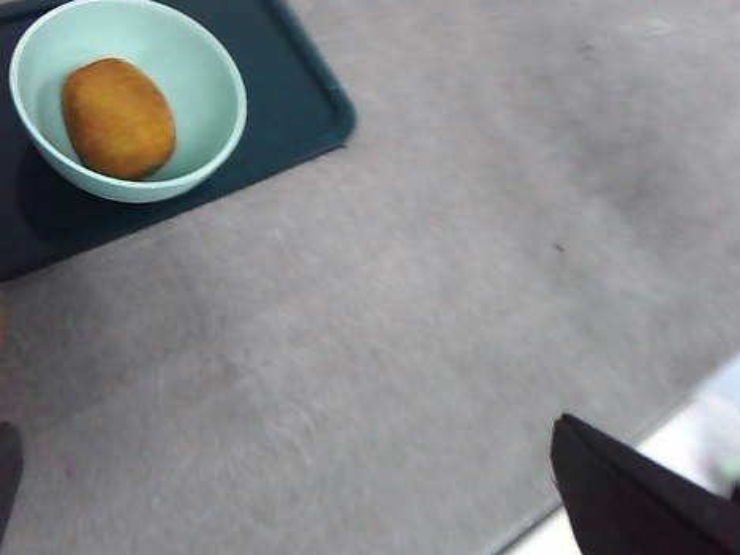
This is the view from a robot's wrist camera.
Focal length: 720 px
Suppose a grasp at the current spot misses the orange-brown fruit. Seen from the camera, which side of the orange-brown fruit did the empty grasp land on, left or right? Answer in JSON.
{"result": "right"}
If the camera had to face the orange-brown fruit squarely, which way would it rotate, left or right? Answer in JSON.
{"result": "left"}
